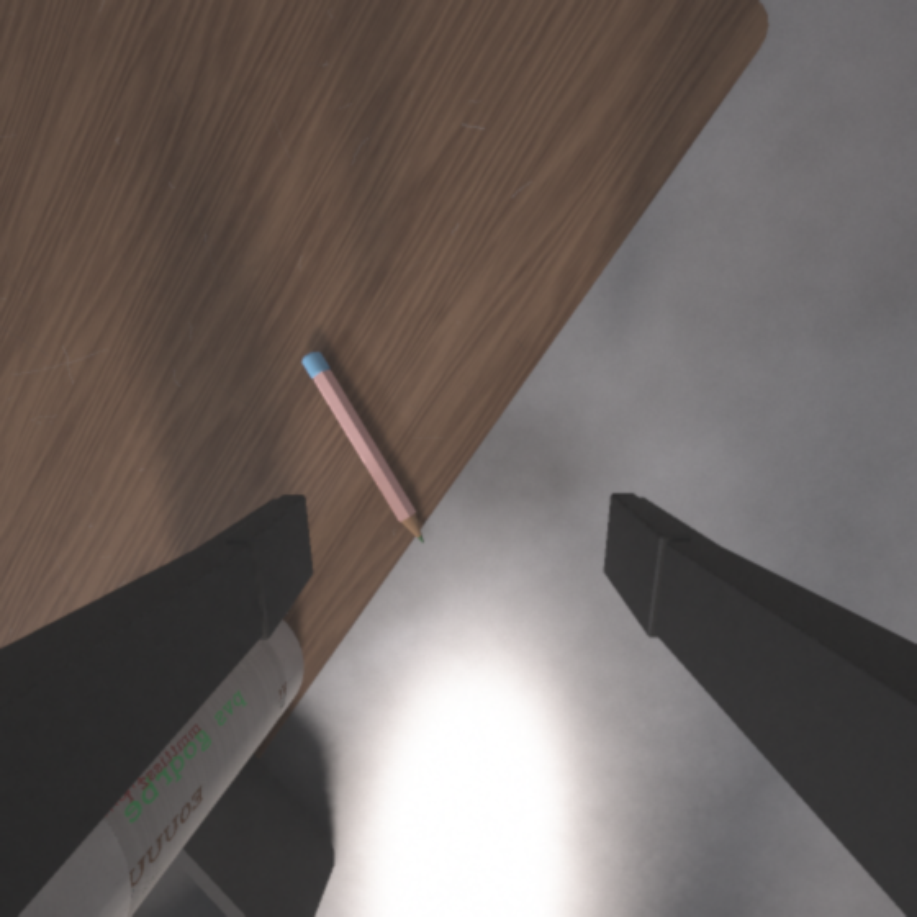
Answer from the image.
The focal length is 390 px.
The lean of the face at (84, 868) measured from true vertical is 0°.
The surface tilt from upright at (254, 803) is 0°.
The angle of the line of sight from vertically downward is 10°.
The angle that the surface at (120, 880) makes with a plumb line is 0°.
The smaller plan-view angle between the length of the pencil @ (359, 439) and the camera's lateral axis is 59°.
